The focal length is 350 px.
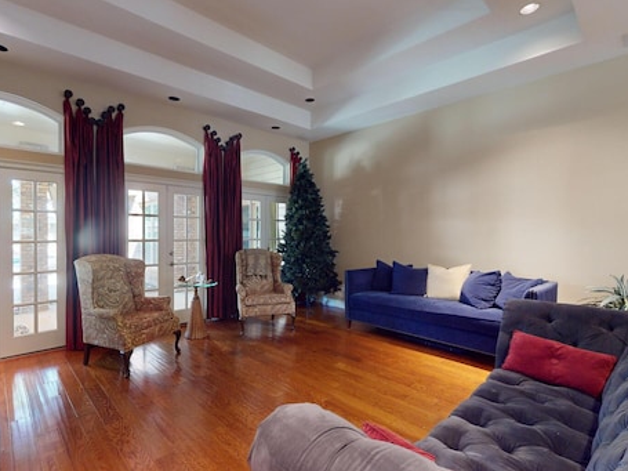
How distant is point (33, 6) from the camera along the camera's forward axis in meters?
2.84

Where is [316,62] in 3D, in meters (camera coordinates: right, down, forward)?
(0.01, -2.26, 4.56)

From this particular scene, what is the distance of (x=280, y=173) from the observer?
254 inches

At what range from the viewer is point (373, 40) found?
4.02 m

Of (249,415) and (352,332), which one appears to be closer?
(249,415)

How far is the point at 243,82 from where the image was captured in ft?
14.9

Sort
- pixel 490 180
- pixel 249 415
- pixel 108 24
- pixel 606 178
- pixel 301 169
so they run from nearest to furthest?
pixel 249 415 → pixel 108 24 → pixel 606 178 → pixel 490 180 → pixel 301 169

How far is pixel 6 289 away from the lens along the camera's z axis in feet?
10.9

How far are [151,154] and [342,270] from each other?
371cm

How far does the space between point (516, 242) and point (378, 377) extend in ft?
8.09

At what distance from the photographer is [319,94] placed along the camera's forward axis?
5039 mm

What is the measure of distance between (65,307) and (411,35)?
488cm

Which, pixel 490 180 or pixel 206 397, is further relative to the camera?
pixel 490 180

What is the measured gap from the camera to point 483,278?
13.6 ft

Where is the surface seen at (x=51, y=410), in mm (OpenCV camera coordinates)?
(-1951, 1300, 2398)

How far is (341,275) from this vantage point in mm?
6379

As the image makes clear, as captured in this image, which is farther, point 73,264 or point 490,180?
point 490,180

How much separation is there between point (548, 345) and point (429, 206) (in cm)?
317

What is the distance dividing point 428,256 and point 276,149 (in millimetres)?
3073

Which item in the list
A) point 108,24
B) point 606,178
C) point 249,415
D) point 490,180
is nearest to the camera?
point 249,415

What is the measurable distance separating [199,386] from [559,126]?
4613mm

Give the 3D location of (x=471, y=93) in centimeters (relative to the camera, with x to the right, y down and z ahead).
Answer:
(195, -179, 455)

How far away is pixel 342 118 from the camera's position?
5.40 m
